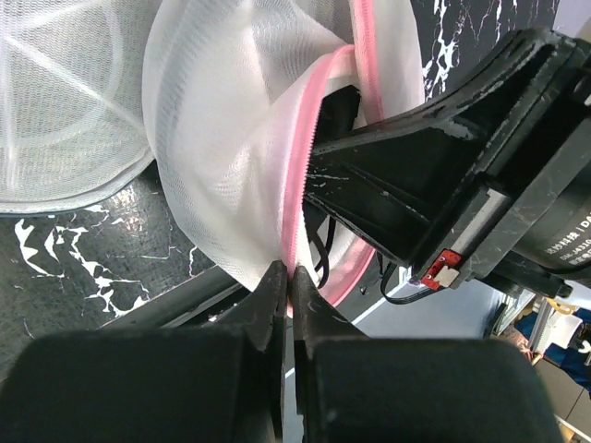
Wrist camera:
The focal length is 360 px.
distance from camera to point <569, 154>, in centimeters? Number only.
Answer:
11.4
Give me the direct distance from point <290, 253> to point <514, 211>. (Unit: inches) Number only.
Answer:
3.2
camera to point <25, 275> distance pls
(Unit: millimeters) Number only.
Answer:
189
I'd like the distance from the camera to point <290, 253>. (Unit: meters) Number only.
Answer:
0.130
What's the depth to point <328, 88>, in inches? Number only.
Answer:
6.0
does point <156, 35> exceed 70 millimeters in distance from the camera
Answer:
yes
